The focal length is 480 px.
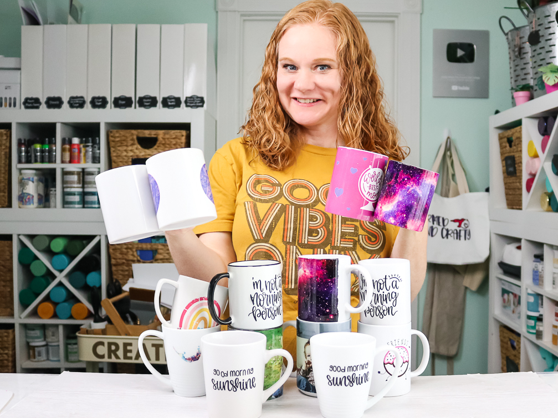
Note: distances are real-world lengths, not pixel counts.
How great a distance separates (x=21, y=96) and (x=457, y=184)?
6.49ft

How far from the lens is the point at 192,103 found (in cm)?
205

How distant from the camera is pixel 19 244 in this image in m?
2.09

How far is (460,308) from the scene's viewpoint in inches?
89.3

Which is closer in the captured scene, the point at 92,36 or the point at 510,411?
the point at 510,411

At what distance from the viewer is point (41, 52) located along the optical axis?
206cm

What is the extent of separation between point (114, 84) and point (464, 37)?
1.65m

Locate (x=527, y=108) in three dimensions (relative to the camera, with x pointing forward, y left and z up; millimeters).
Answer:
(1767, -941, 381)

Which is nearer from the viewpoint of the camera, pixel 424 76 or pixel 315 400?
pixel 315 400

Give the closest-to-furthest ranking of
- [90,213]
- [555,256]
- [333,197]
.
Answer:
[333,197], [555,256], [90,213]

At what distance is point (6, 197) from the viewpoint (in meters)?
2.08

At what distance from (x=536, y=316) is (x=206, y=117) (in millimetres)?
1538

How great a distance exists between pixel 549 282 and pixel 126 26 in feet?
6.39

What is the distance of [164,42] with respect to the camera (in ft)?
6.70

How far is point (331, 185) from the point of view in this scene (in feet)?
2.51

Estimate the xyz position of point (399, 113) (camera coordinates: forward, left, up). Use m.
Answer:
(2.33, -0.59, 0.47)

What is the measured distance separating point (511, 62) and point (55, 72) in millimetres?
1916

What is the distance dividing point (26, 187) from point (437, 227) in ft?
5.95

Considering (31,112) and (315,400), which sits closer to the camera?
(315,400)

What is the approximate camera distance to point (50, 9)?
2154 millimetres

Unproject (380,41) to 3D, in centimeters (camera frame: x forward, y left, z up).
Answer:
(236, -51, 84)

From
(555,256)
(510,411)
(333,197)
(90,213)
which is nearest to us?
(510,411)

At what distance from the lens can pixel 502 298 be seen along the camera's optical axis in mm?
2094
